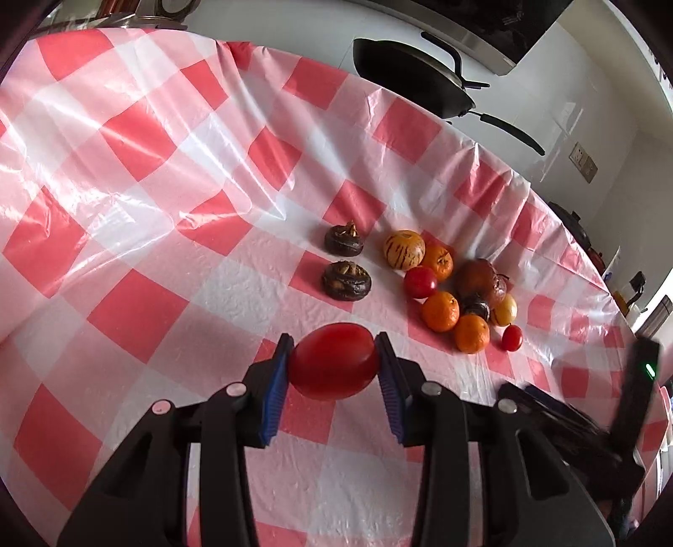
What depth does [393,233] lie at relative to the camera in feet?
0.916

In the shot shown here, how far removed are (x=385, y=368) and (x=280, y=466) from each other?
0.256ft

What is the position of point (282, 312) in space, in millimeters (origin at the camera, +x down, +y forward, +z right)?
(26, 184, -38)

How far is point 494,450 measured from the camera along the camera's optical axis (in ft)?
0.168

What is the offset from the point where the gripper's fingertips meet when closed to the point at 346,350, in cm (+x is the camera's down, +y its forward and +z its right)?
(-0.4, -2.6, 0.5)

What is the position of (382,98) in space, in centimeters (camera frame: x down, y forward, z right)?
(-18.1, 21.5, 4.8)

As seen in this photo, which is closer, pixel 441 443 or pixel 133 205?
pixel 441 443

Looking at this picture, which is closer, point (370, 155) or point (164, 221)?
point (164, 221)

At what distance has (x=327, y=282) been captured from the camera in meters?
0.213

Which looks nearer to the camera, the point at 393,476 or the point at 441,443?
the point at 441,443

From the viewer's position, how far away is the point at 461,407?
66mm

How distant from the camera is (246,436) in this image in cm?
6.3

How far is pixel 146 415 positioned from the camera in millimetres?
57

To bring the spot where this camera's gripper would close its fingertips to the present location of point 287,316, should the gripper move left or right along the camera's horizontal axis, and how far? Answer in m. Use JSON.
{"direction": "left", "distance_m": 0.034}

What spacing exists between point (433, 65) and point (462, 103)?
4.32 inches

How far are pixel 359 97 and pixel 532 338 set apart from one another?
1.345 ft

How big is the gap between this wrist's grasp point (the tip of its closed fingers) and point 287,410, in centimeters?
5.0

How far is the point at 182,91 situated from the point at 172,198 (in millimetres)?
98

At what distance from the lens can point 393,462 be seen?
0.128m

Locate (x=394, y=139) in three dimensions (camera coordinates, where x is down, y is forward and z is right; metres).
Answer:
(-0.144, 0.239, 0.062)

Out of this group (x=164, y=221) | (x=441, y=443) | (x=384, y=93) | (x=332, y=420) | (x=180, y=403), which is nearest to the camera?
(x=441, y=443)

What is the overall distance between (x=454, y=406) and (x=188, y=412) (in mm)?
88

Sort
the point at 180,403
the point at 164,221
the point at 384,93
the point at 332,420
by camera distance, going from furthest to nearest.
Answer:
1. the point at 384,93
2. the point at 164,221
3. the point at 332,420
4. the point at 180,403

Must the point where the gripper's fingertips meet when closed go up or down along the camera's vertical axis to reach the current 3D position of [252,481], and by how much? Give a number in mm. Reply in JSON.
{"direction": "down", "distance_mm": 67}

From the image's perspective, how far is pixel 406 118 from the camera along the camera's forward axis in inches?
8.76

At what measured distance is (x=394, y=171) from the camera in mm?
260

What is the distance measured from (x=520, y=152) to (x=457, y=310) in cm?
87.8
